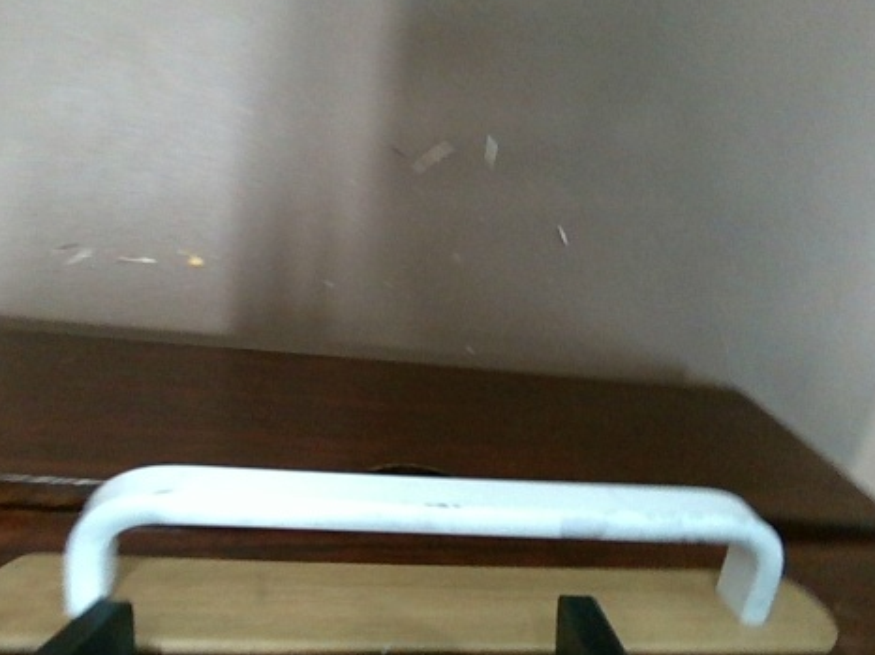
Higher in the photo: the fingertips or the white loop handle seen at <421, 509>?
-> the white loop handle seen at <421, 509>
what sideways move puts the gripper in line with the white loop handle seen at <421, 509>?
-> right: 0.017m
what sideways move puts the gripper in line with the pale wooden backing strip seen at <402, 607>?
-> right: 0.014m
